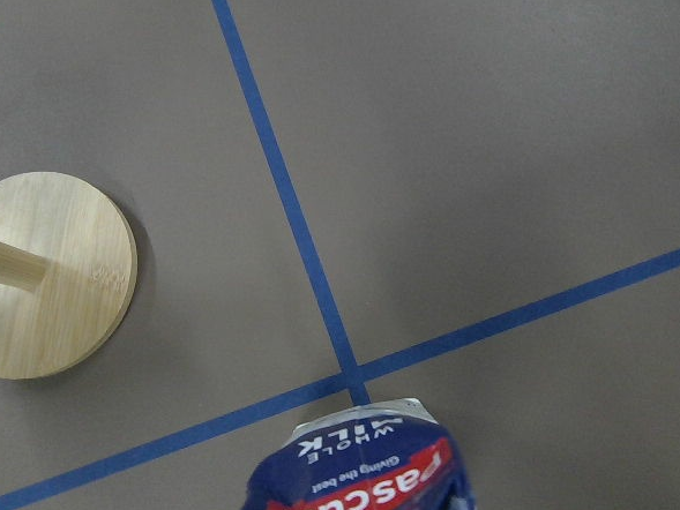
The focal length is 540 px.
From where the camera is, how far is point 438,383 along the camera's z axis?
1.011 feet

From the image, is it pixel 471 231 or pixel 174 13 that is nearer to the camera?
pixel 471 231

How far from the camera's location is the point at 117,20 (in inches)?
14.64

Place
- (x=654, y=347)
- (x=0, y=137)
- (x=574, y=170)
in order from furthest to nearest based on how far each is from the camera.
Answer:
(x=0, y=137) > (x=574, y=170) > (x=654, y=347)

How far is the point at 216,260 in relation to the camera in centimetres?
33.1

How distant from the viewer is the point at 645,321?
30.9cm

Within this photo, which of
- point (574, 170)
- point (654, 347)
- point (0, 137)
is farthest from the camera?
point (0, 137)

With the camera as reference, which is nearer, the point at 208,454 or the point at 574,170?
the point at 208,454

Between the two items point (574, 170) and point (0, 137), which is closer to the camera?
point (574, 170)

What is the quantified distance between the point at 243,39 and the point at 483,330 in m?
0.246

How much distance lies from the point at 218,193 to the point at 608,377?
25.6 cm

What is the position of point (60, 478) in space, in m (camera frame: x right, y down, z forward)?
(-0.161, 0.129, 0.308)

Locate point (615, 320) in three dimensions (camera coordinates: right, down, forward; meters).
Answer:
(0.159, 0.038, 0.310)

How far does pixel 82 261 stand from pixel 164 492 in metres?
0.143

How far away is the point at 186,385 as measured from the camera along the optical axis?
31.5cm

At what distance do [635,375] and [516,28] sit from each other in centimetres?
22.9

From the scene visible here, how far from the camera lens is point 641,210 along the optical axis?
32.4 cm

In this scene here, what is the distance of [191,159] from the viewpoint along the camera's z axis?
346mm

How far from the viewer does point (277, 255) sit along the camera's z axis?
0.329m

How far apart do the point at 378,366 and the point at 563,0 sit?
0.270 metres

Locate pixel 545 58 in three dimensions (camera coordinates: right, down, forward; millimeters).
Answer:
(133, -127, 349)

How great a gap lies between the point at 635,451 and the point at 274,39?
13.15 inches

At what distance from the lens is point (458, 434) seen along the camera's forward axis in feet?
0.989
